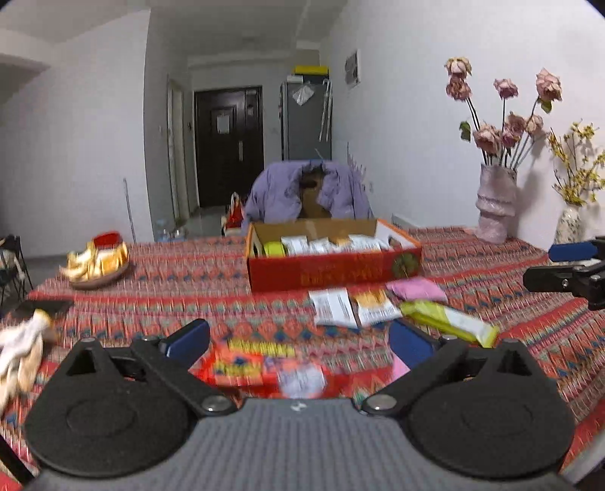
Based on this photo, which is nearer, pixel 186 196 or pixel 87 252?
pixel 87 252

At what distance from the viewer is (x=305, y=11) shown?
7.328 ft

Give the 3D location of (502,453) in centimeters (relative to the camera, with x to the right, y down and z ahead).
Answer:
(3.9, 3.9, 3.3)

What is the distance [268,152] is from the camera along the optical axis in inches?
182.83

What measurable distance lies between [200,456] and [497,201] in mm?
893

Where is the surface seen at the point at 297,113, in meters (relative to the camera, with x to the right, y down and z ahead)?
(-0.028, -1.544, 2.881)

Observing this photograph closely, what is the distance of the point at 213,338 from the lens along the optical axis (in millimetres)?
368

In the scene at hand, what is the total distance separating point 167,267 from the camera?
0.593 meters

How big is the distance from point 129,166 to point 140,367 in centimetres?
296.8

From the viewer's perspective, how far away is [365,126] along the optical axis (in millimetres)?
2036

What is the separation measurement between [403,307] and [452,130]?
3.380ft

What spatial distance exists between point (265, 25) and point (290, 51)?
1059mm

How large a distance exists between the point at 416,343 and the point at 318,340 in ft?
0.895

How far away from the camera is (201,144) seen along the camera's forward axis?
4396 millimetres

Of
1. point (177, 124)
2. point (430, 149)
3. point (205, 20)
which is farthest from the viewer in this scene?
point (177, 124)

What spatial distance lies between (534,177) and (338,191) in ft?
2.997

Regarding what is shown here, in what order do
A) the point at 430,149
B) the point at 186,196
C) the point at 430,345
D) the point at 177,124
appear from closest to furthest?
the point at 430,345 < the point at 430,149 < the point at 177,124 < the point at 186,196

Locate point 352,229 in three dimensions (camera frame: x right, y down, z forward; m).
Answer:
(0.134, -0.058, 0.711)

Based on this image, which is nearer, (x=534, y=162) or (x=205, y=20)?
(x=534, y=162)

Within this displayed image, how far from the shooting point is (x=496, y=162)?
2.195 ft

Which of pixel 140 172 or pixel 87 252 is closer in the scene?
pixel 87 252

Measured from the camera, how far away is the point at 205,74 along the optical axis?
391.1cm

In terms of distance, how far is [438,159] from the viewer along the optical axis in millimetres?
1194
